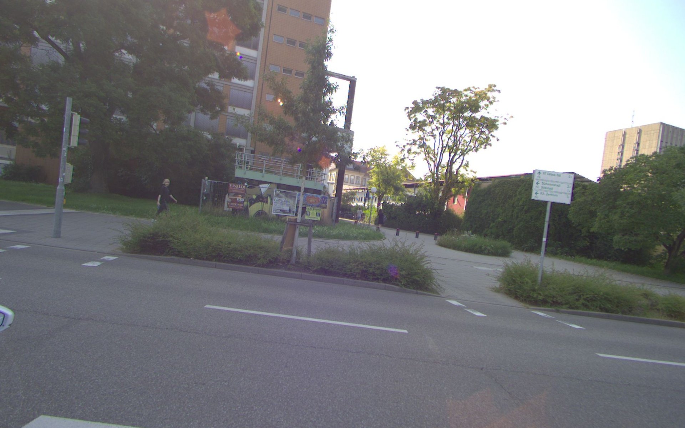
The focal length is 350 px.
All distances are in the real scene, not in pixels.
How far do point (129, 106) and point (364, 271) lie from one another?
15628 mm

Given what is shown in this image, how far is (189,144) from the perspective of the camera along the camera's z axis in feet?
61.6

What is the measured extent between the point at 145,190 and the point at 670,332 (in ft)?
109

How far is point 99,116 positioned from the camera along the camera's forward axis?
16208 millimetres

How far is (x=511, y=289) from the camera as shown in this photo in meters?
9.33

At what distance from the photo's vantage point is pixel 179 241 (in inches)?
330

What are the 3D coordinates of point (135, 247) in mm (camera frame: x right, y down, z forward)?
(-4971, 550, 8394)

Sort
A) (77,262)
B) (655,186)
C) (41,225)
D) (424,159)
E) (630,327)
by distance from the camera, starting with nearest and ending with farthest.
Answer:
(77,262)
(630,327)
(41,225)
(655,186)
(424,159)

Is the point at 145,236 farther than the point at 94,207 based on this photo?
No

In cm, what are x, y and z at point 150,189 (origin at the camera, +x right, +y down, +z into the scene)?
(-1494, -250, 2711)

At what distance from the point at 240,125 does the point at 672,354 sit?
9.81m

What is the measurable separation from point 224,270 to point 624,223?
19.5m

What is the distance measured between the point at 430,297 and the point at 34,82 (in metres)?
17.6

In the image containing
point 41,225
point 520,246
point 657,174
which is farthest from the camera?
point 520,246

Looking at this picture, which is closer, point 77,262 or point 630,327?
point 77,262

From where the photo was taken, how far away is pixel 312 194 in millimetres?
18521

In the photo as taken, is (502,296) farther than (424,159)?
No

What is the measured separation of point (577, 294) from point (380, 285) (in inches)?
224

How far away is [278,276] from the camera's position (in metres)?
8.21

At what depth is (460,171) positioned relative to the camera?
43030mm

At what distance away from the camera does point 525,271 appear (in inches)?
371

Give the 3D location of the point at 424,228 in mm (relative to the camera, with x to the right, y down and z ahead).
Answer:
(9519, 555, 41463)

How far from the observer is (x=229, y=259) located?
884cm
